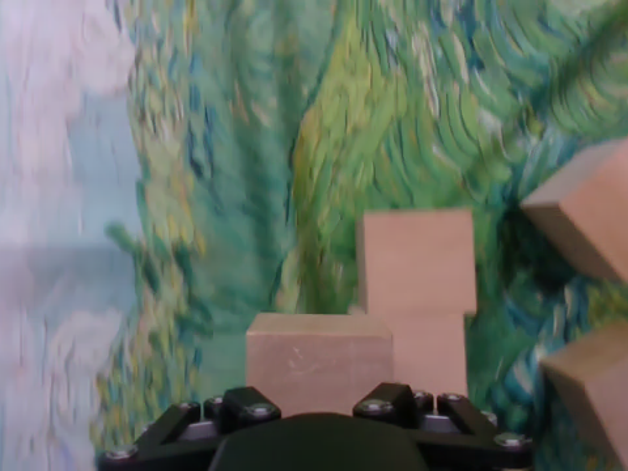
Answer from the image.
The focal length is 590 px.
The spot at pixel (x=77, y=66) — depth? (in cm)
About 37.3 centimetres from the camera.
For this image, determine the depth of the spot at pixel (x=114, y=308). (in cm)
It's roughly 37.5 centimetres from the lens.
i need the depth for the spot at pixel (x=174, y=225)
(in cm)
I'd estimate 37.4 centimetres.
